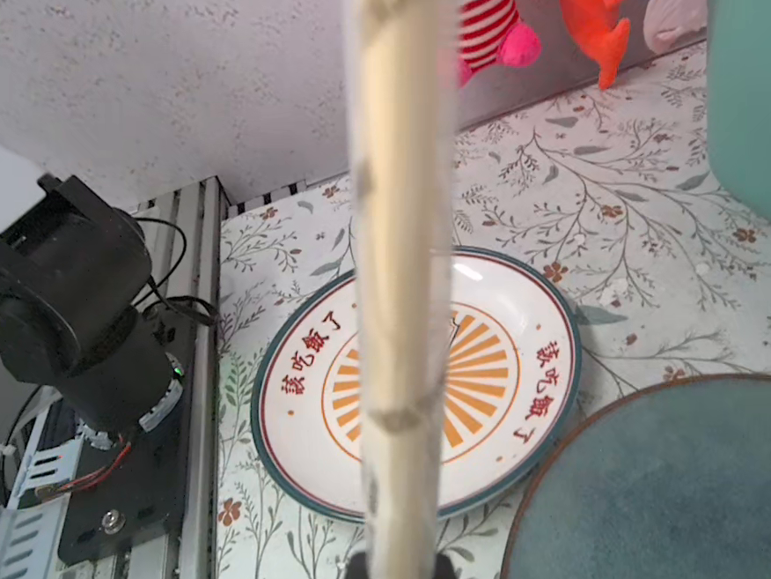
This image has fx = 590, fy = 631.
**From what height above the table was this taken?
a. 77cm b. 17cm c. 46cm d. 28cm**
d

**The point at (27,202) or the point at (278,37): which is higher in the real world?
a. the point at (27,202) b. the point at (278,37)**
a

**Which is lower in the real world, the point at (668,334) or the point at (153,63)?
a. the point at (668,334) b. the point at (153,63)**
a

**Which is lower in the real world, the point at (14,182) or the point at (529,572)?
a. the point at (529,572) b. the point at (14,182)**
a

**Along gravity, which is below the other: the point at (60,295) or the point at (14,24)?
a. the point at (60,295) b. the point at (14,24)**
a

